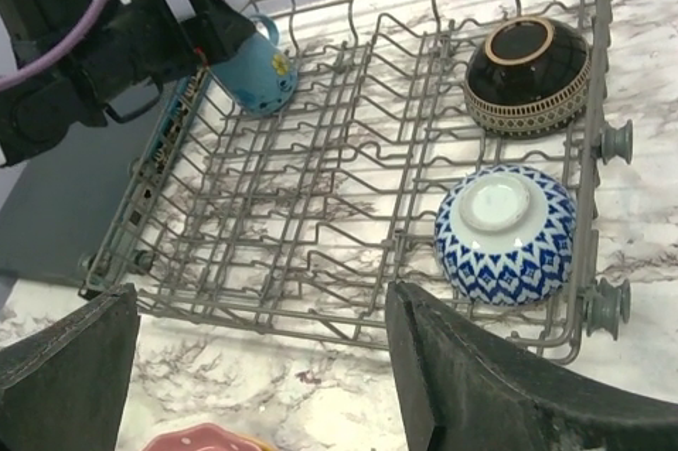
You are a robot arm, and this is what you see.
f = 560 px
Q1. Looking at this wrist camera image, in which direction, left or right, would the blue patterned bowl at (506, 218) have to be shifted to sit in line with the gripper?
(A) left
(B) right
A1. A

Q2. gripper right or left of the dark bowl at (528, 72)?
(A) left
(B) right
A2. A

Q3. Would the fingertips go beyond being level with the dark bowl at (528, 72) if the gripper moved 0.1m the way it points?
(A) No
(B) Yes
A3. A

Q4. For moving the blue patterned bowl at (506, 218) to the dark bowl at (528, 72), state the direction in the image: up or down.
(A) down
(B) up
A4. B

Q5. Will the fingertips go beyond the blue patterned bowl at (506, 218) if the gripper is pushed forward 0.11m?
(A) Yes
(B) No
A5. B

